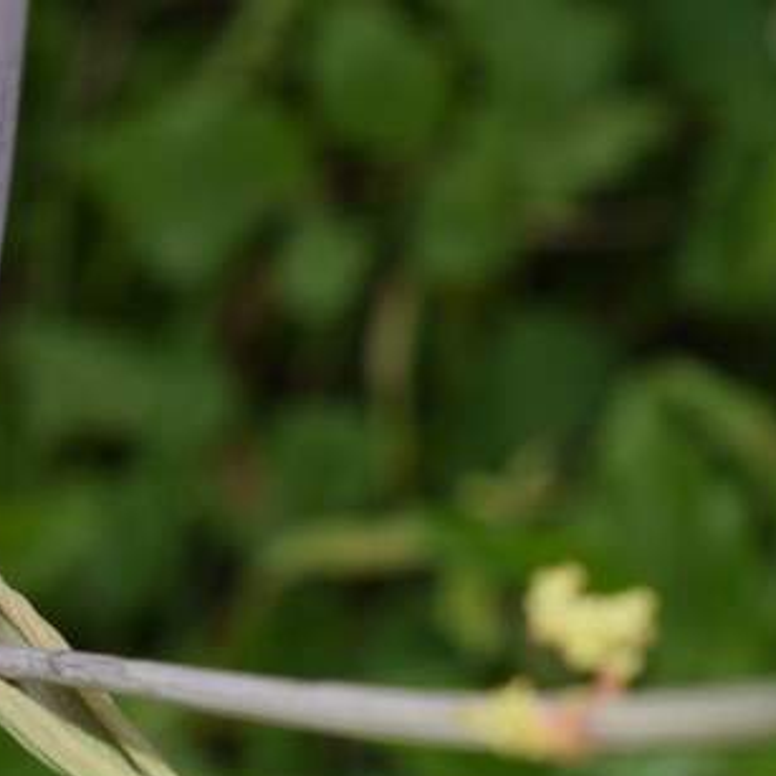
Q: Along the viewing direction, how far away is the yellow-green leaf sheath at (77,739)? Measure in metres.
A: 0.255 m
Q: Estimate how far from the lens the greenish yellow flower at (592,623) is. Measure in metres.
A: 0.256 m
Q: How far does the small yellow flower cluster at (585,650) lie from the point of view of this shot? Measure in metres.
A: 0.255 m
